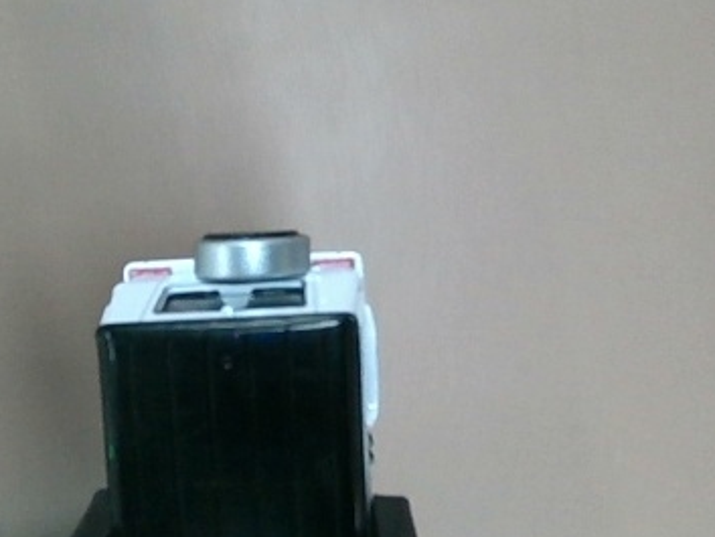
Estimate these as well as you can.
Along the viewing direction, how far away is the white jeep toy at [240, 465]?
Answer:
13.7 cm.
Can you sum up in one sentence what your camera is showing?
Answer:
A boxy toy-like vehicle with a large glossy panel and a round disc at one end is seen against a plain background.
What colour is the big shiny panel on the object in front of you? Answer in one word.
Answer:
Black
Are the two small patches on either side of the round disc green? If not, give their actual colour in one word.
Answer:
Red
